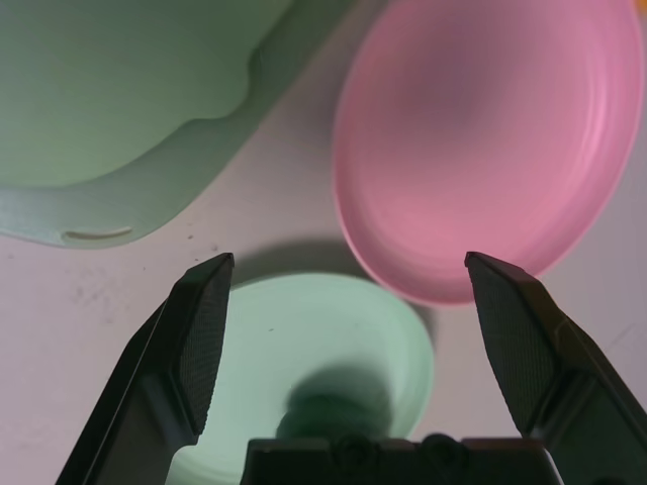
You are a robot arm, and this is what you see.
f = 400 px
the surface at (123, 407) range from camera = 6.9cm
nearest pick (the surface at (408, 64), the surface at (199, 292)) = the surface at (199, 292)
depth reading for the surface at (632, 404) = 6.8cm
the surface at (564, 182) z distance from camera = 24.9cm
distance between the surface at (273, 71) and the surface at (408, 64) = 6.7cm
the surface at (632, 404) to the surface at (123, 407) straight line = 8.9cm
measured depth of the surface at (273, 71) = 18.7cm
